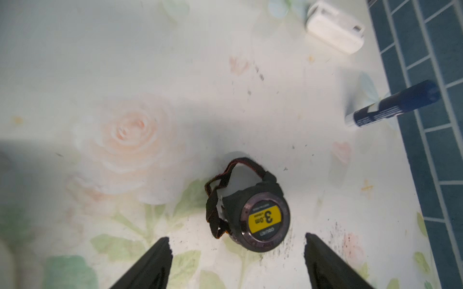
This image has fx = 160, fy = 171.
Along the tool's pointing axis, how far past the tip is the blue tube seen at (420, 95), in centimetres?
13.0
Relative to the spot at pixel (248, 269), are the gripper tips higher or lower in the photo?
higher
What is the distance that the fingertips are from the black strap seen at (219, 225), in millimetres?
68
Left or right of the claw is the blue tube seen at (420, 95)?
right
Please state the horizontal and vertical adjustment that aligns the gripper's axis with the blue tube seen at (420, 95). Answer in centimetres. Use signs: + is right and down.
[21.0, -5.8]
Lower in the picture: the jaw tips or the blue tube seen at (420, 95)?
the jaw tips
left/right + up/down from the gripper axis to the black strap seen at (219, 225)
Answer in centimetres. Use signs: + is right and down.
[-1.5, 4.5]
